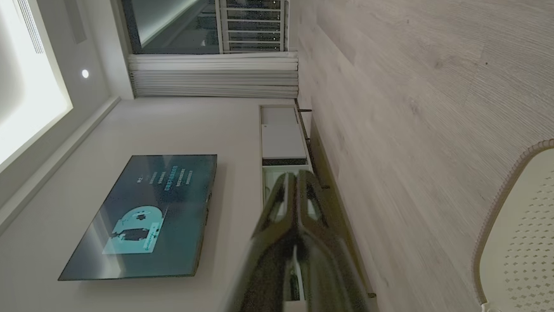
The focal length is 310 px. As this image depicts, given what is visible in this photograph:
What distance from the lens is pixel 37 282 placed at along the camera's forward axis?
6.115 feet

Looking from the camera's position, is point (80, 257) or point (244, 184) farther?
point (244, 184)

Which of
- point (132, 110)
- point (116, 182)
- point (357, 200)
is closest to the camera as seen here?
point (357, 200)

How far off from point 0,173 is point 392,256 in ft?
9.233

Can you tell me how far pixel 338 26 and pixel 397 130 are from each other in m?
1.064

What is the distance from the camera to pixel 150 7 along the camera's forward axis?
4220mm

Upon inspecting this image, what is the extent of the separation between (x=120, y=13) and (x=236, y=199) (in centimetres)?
311.6

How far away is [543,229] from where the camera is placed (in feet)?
1.532

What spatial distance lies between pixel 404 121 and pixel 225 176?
1.844 m

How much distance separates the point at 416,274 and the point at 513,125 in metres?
0.660

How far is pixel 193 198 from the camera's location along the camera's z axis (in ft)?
7.475

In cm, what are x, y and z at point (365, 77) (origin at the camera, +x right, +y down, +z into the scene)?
(42.6, -37.7, 147.7)

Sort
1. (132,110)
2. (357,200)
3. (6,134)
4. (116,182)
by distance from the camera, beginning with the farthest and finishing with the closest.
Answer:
(132,110), (6,134), (116,182), (357,200)

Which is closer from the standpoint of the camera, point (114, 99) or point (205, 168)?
point (205, 168)

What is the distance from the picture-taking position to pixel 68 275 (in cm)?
178.5

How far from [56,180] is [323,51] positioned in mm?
2404

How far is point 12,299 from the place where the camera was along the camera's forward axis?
1776 millimetres

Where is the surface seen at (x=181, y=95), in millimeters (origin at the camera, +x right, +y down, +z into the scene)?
(-1237, -787, 4145)

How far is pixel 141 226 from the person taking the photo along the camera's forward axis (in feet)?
6.820

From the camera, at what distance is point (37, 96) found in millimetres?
3152

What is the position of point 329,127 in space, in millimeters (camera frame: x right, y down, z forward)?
(393, -210, 2311)

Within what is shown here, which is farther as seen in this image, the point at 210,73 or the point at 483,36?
the point at 210,73

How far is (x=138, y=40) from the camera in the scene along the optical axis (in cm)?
441.1
